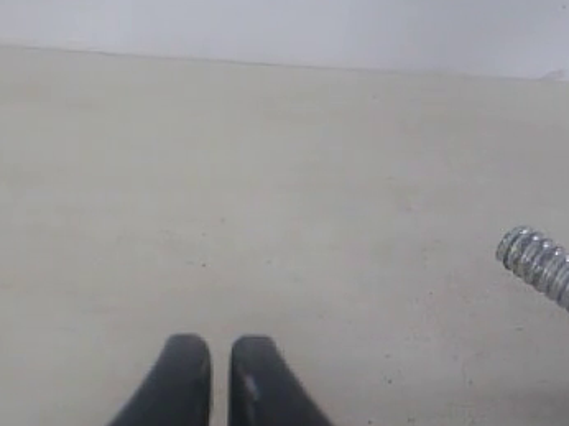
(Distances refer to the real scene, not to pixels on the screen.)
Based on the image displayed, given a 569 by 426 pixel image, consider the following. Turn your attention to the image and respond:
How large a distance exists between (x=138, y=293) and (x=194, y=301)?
3.0cm

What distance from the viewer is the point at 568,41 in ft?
2.315

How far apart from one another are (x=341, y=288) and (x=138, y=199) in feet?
0.459

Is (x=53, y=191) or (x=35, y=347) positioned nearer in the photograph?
(x=35, y=347)

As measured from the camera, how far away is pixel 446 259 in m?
0.483

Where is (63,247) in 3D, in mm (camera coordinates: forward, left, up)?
(448, 124, -19)

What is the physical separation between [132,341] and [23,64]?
1.095 feet

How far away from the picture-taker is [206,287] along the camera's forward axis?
17.11 inches

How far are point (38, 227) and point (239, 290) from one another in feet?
0.408

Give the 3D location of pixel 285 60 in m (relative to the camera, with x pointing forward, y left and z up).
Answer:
(0.688, -0.001, 0.130)

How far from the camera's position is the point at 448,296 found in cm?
45.3

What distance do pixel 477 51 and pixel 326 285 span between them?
340mm

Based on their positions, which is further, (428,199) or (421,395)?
(428,199)

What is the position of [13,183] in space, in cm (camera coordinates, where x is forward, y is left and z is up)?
(49.5, 16.8, 1.8)

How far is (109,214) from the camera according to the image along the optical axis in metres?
0.479

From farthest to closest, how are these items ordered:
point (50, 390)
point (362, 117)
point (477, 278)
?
1. point (362, 117)
2. point (477, 278)
3. point (50, 390)

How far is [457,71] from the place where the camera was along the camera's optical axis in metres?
0.710

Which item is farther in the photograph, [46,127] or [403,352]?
[46,127]

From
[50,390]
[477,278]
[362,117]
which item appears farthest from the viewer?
[362,117]

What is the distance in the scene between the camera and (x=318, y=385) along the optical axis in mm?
383

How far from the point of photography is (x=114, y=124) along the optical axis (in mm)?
575

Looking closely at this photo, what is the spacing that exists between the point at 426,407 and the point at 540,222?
0.640 ft

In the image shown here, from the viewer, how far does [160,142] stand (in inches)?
22.05
